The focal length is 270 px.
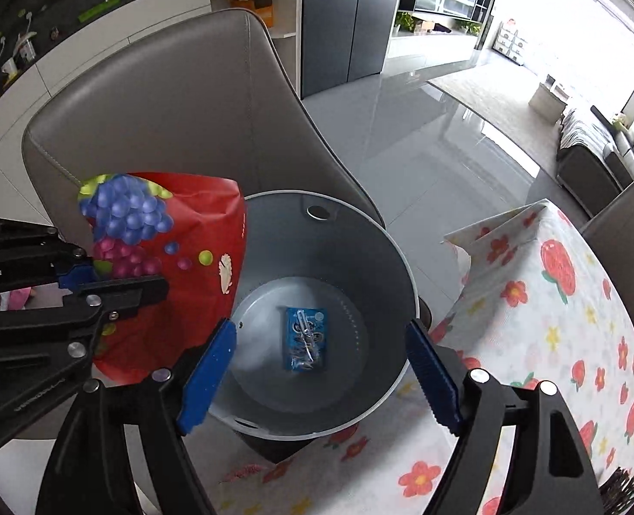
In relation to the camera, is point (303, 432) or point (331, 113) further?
point (331, 113)

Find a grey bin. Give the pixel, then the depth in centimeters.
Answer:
(363,252), 28.1 centimeters

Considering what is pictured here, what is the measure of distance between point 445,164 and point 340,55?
985 mm

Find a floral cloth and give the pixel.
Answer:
[557,321]

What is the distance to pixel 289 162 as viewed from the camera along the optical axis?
433 millimetres

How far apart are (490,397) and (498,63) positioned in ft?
16.05

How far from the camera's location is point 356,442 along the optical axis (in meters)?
0.21

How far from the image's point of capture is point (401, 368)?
0.19 meters

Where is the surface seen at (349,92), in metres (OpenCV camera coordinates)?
(0.228, -1.176, 1.618)

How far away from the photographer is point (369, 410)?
0.17 meters

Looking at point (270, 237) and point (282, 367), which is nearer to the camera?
point (270, 237)

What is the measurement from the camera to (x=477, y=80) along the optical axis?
6.608 ft

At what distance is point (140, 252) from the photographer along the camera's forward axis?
0.11 metres

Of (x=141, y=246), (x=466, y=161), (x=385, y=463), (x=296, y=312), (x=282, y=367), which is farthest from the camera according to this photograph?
(x=466, y=161)

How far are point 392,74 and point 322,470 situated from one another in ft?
8.19

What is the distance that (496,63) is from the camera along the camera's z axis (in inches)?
99.79

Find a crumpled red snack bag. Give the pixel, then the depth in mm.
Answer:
[177,278], 129 mm

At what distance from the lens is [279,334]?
1.404ft

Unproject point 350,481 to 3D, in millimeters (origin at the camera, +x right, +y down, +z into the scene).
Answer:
(24, 169, 146)

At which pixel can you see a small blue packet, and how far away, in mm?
(306,337), 423 mm

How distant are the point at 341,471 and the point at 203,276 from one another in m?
0.19
